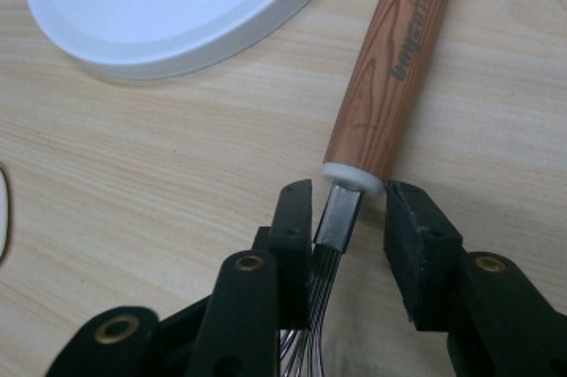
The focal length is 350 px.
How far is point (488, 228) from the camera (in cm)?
11.1
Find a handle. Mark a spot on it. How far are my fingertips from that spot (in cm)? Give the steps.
Where the fingertips would meet: pixel (346, 206), depth ~ 11.2 cm
Handle: pixel (399, 40), depth ~ 11.4 cm
Ahead = object depth - fingertip depth = 11.4 - 11.2 = 0.2 cm
Right of the fingertips ~ 1.8 cm
Down from the fingertips ~ -5.5 cm
Straight-line distance = sqrt(ahead**2 + right**2 + down**2) = sqrt(0.2**2 + 1.8**2 + (-5.5)**2) = 5.8 cm
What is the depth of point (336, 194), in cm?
9.3
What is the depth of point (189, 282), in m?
0.138
